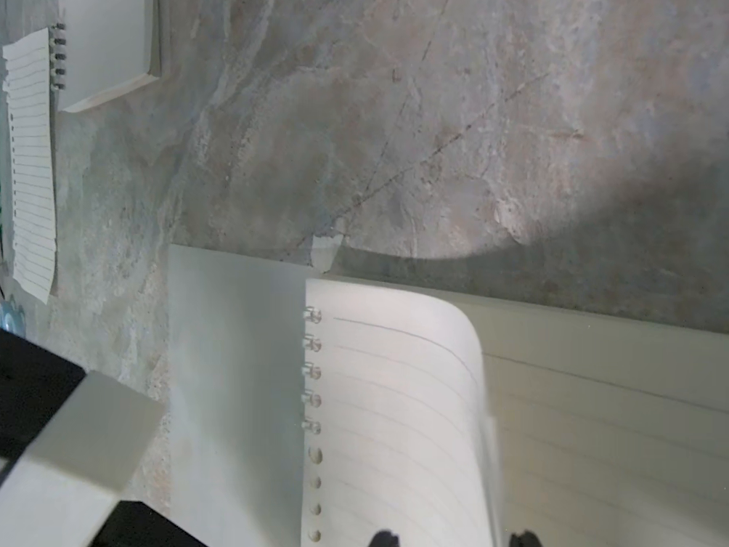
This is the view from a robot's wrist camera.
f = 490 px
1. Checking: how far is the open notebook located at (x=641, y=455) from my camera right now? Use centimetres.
10.9 centimetres
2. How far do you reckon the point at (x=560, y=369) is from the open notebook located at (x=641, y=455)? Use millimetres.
27 millimetres
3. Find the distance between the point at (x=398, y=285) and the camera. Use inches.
6.6 inches
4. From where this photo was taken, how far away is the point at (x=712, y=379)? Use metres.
0.098 metres
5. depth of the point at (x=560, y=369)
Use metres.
0.123 metres
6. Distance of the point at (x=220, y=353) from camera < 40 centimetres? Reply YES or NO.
YES
